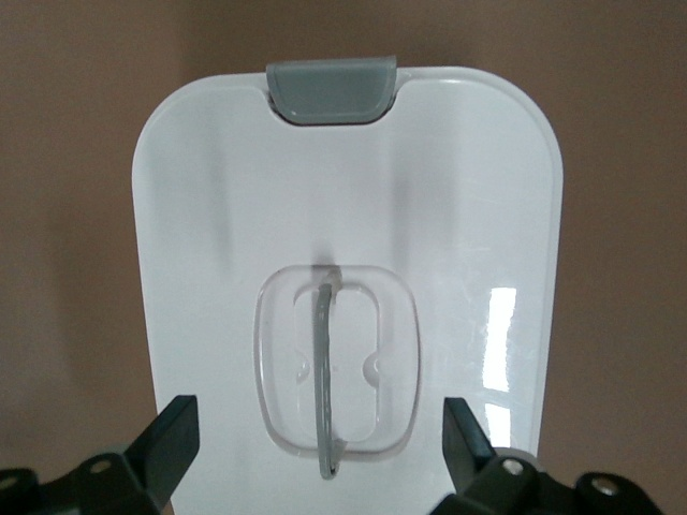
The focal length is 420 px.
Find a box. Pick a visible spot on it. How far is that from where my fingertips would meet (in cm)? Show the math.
Where the fingertips would meet: at (320, 419), depth ~ 16.4 cm
Box: at (451, 203), depth ~ 21.4 cm
Forward = object depth - fingertip depth = 21.4 - 16.4 = 5.0 cm
Right of the fingertips ~ 6.4 cm
Down from the fingertips ~ -9.3 cm
Distance = sqrt(forward**2 + right**2 + down**2) = sqrt(5.0**2 + 6.4**2 + (-9.3)**2) = 12.3 cm
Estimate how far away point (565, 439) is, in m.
0.399
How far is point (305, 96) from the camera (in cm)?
20.6
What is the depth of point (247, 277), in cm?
23.7
